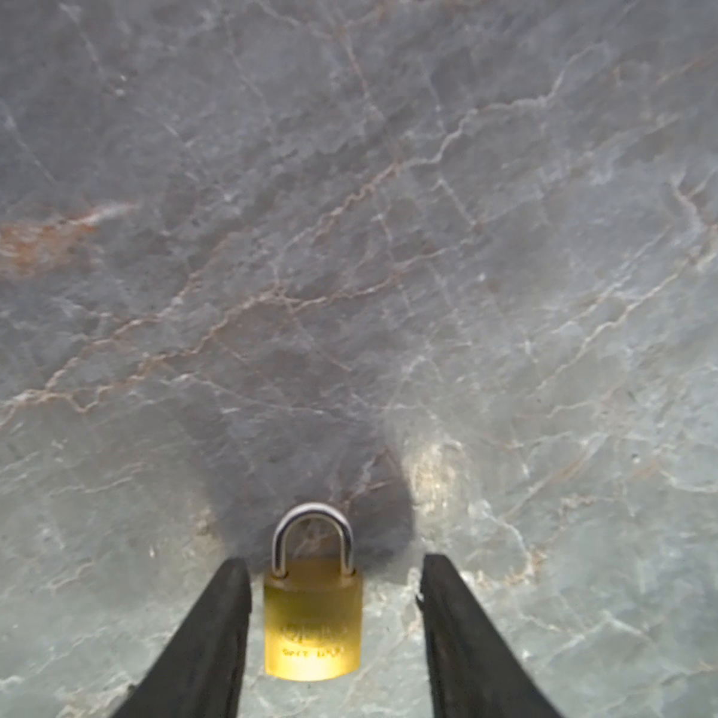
Q: how much do i slide the jaws over and up or down so they're lined up on the brass padlock at (313, 620)
(Unit: m) A rough figure will do.
A: Left 0.00m; down 0.01m
